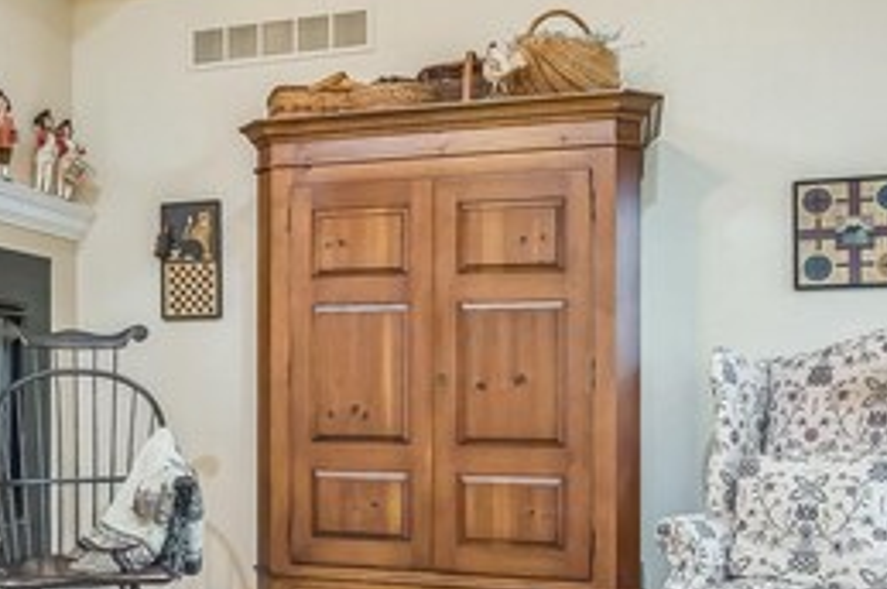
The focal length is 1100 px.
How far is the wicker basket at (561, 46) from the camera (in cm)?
344.9
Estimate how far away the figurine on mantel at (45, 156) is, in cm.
424.6
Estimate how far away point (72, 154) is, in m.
4.40
